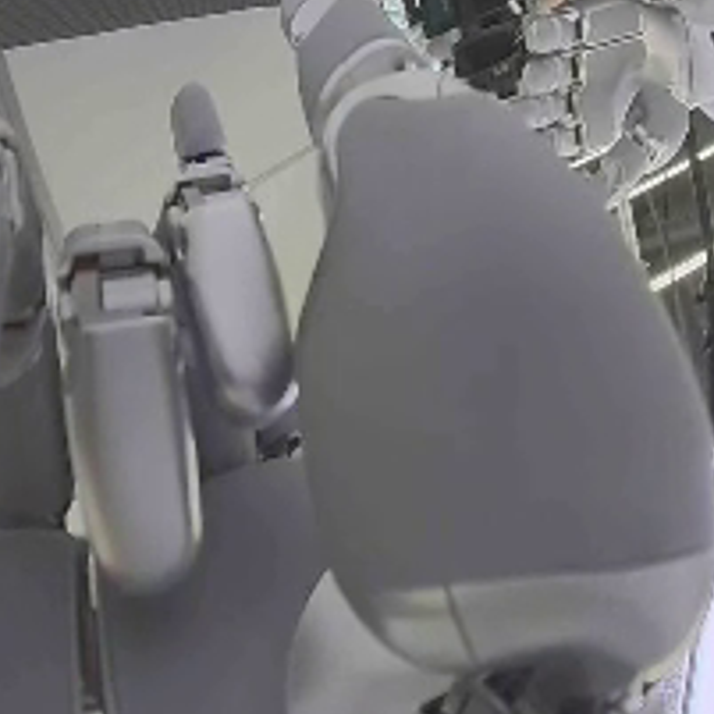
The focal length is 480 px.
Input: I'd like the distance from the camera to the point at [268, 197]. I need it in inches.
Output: The point at [268, 197] has a depth from the camera of 56 in.
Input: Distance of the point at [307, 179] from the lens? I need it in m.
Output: Along the camera's viewing axis, the point at [307, 179] is 1.47 m out.
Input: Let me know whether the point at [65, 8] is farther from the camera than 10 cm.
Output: yes
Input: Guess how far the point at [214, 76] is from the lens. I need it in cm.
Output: The point at [214, 76] is at a depth of 123 cm.
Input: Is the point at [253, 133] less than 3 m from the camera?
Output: yes
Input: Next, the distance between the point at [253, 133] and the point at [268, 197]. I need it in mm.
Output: The estimated distance from the point at [268, 197] to the point at [253, 133] is 164 mm.
